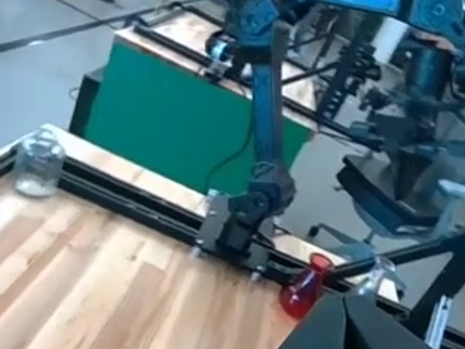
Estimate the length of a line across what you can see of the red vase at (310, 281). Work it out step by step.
True size ≈ 10.8 cm
Opposite edges: (285, 311), (329, 260)
Size in pixels = √((329 - 285)² + (311 - 260)²) = 67 px
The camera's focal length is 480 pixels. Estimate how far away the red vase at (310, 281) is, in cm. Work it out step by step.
Depth = focal length · true size / size in pixels = 480 · 10.8 / 67 = 77.4 cm
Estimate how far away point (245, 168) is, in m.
1.799
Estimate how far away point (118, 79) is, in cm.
166.7
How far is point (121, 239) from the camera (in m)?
0.737
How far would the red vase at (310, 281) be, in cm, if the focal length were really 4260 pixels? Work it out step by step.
Depth = focal length · true size / size in pixels = 4260 · 10.8 / 67 = 686.7 cm
